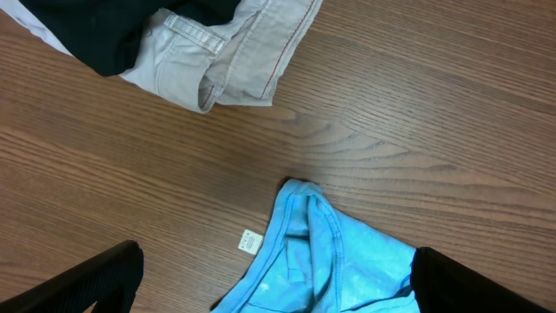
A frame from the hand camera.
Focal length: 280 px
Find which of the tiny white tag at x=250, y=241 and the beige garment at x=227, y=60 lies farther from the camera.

the tiny white tag

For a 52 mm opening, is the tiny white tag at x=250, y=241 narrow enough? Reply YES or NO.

YES

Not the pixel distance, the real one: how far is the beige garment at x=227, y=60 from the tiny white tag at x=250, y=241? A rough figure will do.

~21 cm

